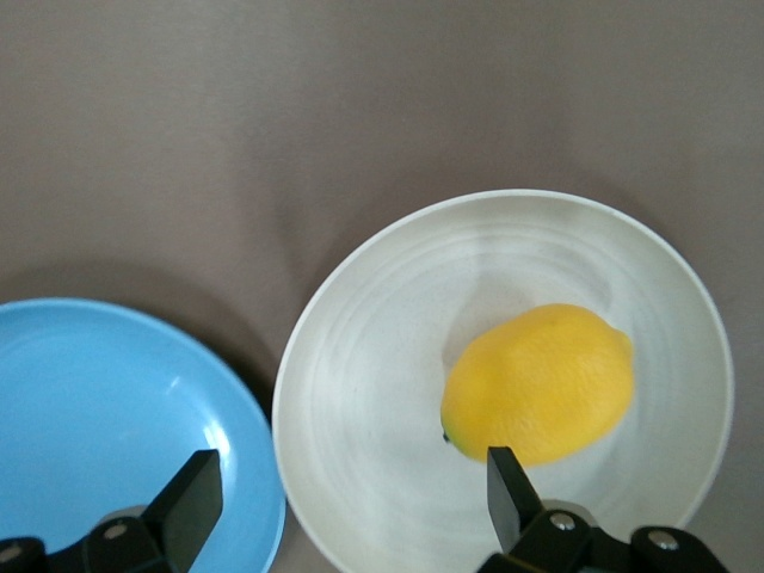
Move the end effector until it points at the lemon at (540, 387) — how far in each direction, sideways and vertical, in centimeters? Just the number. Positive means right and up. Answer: (7, 2)
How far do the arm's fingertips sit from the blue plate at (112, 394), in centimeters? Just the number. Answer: 15
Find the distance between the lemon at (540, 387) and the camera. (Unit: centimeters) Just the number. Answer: 18
